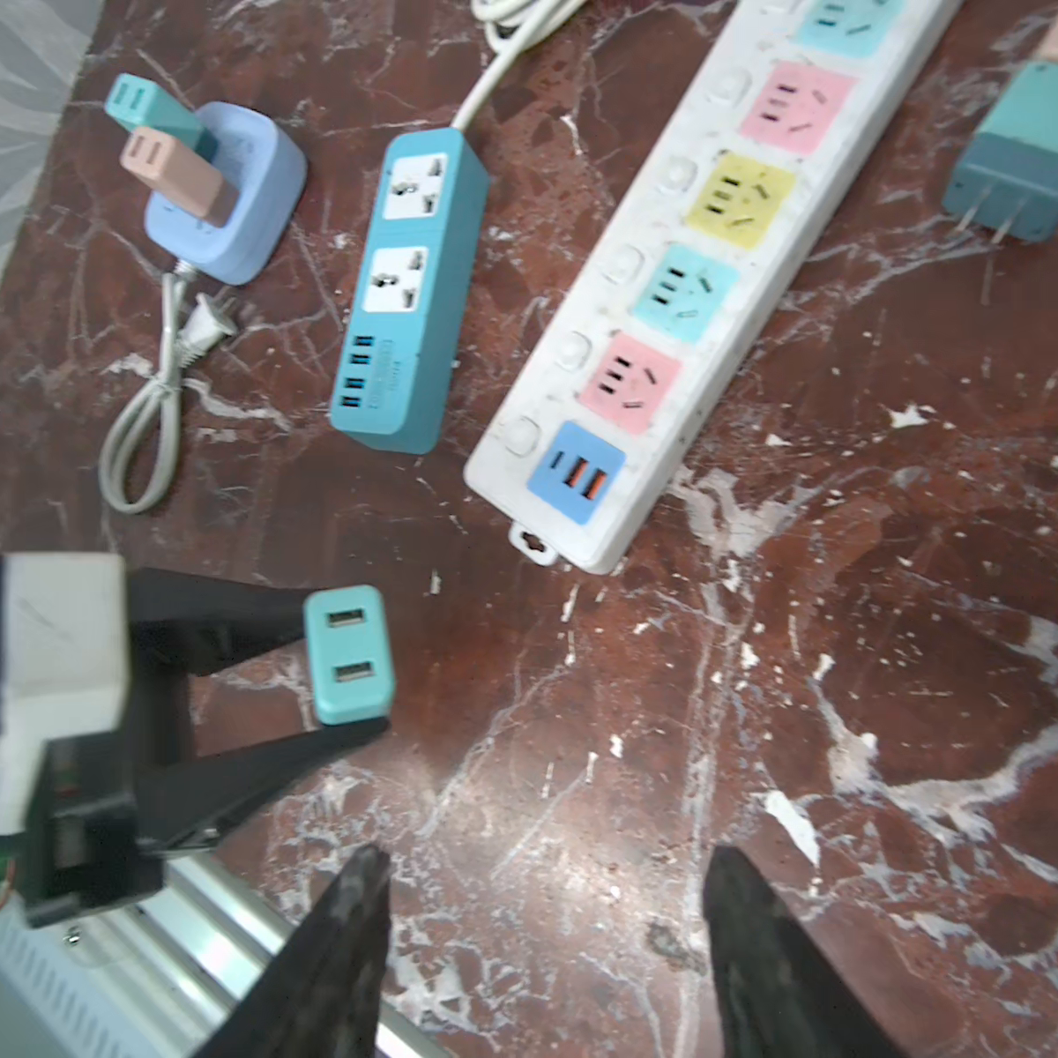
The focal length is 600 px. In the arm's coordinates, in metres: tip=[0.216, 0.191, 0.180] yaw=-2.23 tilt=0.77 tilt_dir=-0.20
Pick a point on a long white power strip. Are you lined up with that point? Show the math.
Long white power strip: at (800, 85)
Going straight down, the gripper lands at: (697, 742)
Error right in the image ~ 0.062 m
Error up in the image ~ 0.252 m
Image right, in the arm's axes = (cos(yaw), sin(yaw)) = (cos(-2.23), sin(-2.23)) = (-0.612, -0.790)
Image up, in the arm's axes = (-sin(yaw), cos(yaw)) = (0.790, -0.612)
Move = error right * image right + error up * image up = 0.062 * (-0.612, -0.790) + 0.252 * (0.790, -0.612) = (0.161, -0.203) m
Goal = tip + move = (0.216, 0.191) + (0.161, -0.203) = (0.377, -0.012) m
Length of the move = sqrt(0.161**2 + (-0.203)**2) = 0.259 m
Lined up (within 0.02 m)? 0.259 >= 0.02, so no
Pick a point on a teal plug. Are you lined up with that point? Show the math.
Teal plug: at (346, 637)
Going straight down, the gripper lands at: (697, 742)
Error right in the image ~ -0.102 m
Error up in the image ~ 0.040 m
Image right, in the arm's axes = (cos(yaw), sin(yaw)) = (cos(-2.23), sin(-2.23)) = (-0.612, -0.790)
Image up, in the arm's axes = (-sin(yaw), cos(yaw)) = (0.790, -0.612)
Move = error right * image right + error up * image up = -0.102 * (-0.612, -0.790) + 0.040 * (0.790, -0.612) = (0.094, 0.056) m
Goal = tip + move = (0.216, 0.191) + (0.094, 0.056) = (0.310, 0.247) m
Length of the move = sqrt(0.094**2 + 0.056**2) = 0.109 m
Lined up (within 0.02 m)? 0.109 >= 0.02, so no
